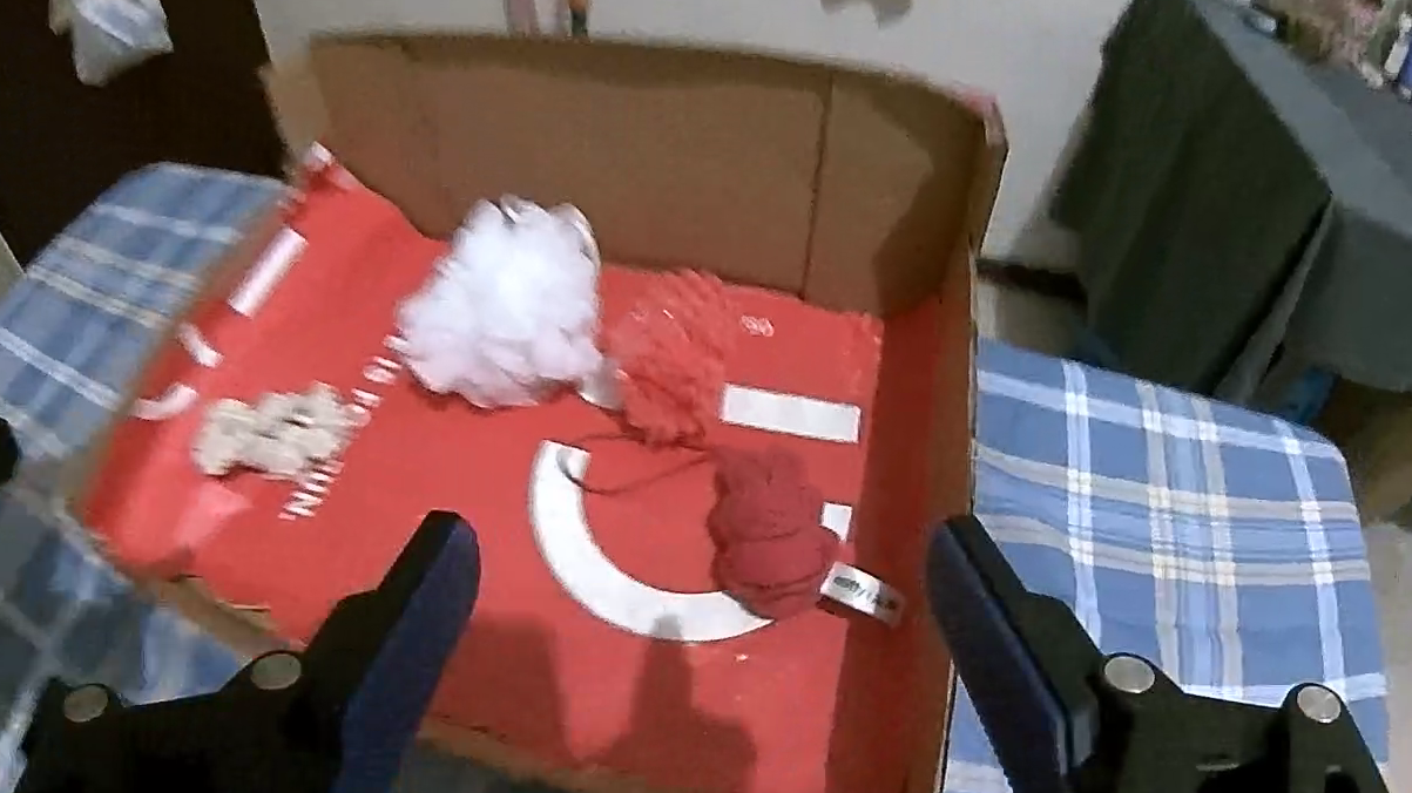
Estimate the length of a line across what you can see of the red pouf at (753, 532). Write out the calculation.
Physical size ≈ 4.7 cm
Edge pixels: (710, 534), (831, 531)
Size in pixels = √((831 − 710)² + (534 − 531)²) = 121 px
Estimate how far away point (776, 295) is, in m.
0.384
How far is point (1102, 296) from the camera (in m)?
1.001
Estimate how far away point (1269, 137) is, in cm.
54.7
